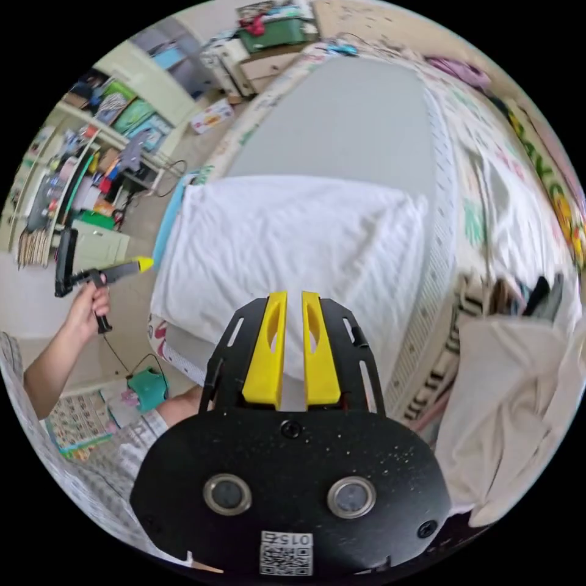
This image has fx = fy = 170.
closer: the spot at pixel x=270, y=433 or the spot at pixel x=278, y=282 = spot at pixel x=270, y=433
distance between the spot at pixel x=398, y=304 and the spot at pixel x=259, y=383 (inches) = 9
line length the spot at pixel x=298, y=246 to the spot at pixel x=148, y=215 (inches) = 63
